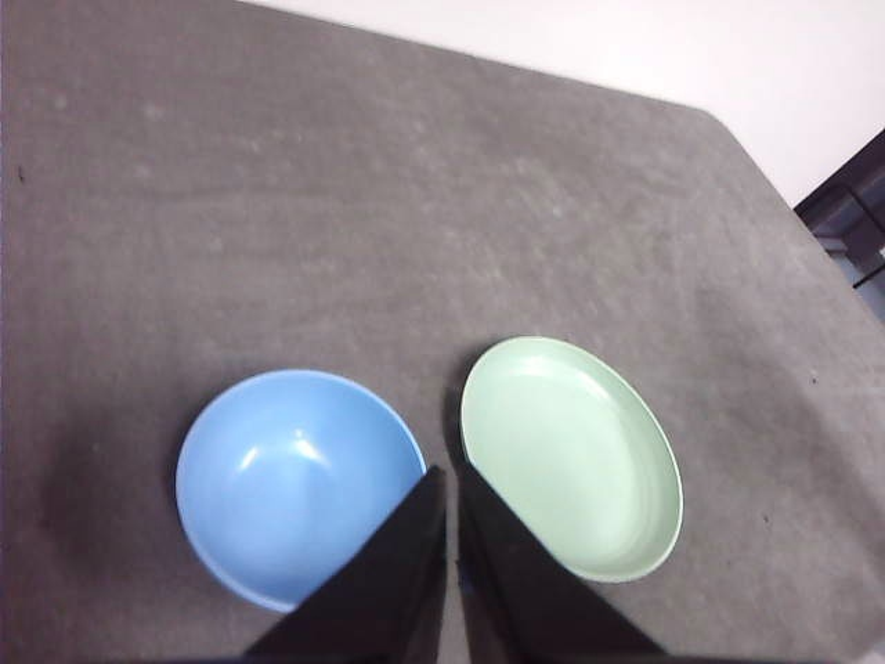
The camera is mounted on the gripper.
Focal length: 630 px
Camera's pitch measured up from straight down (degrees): 45
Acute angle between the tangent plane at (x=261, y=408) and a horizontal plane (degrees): 65
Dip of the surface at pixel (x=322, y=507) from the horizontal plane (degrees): 11
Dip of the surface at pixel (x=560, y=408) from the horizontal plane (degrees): 3
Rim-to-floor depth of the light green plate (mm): 18
